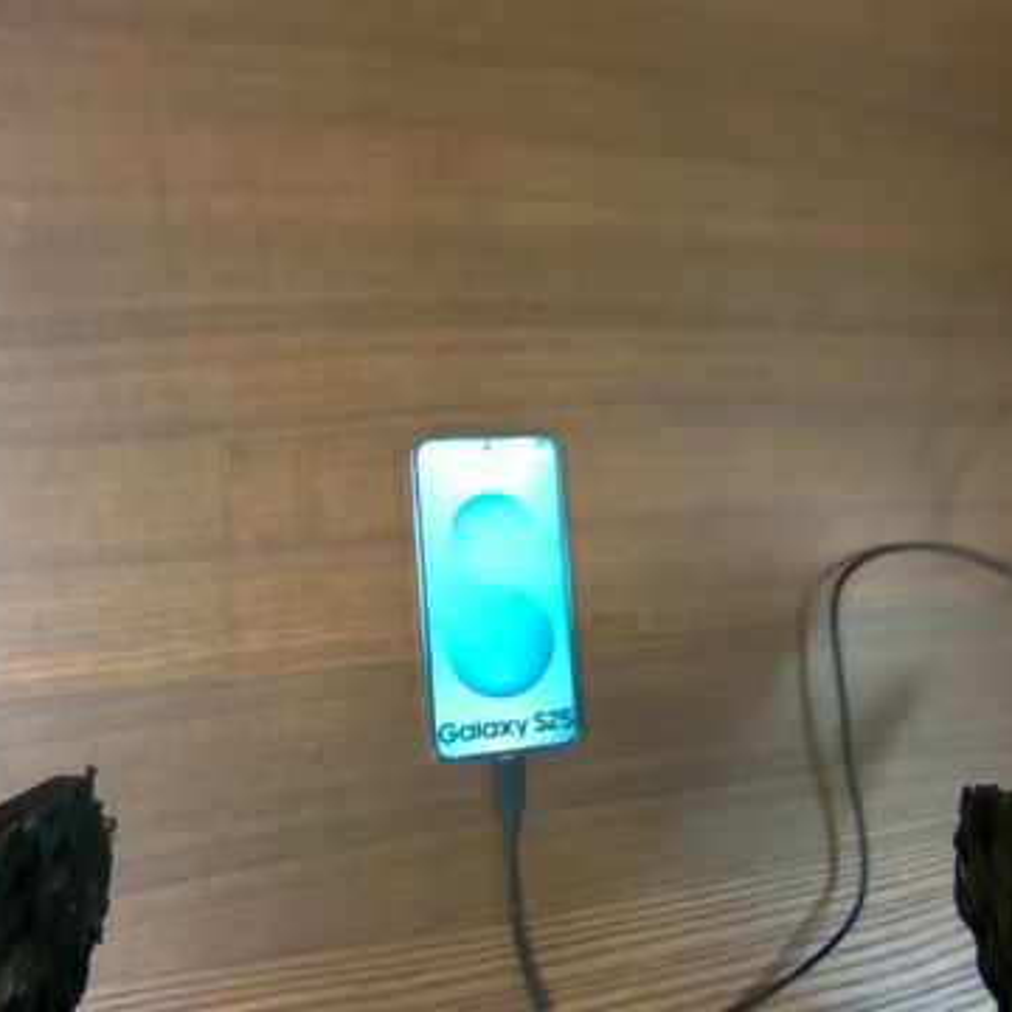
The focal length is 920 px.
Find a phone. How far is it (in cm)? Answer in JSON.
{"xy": [496, 566], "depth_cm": 42.4}
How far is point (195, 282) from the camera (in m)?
0.402
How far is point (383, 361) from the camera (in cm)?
42.5
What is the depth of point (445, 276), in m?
0.439
